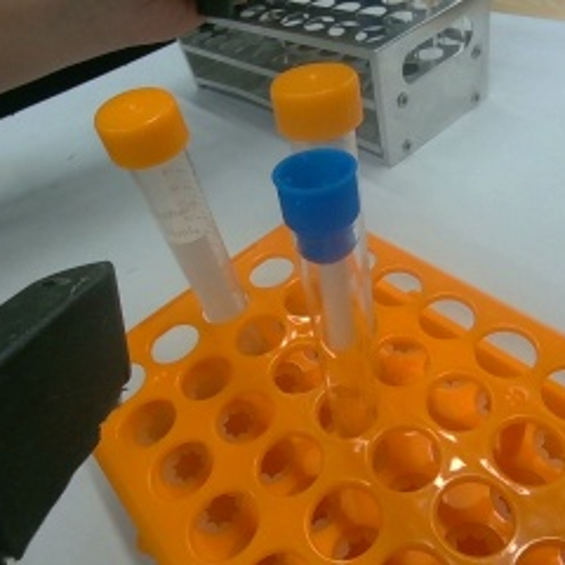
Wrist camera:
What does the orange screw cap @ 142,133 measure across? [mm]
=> Probably around 20 millimetres.
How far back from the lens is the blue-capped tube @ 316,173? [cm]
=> It's roughly 10 centimetres from the lens.
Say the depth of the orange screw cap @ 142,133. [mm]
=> Maybe 122 millimetres.
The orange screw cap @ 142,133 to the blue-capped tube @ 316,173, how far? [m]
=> About 0.05 metres, straight-line.
